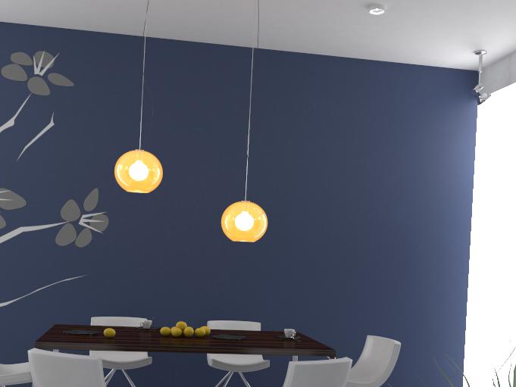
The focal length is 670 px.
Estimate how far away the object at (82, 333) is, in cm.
494.4
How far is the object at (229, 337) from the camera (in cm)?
509.4
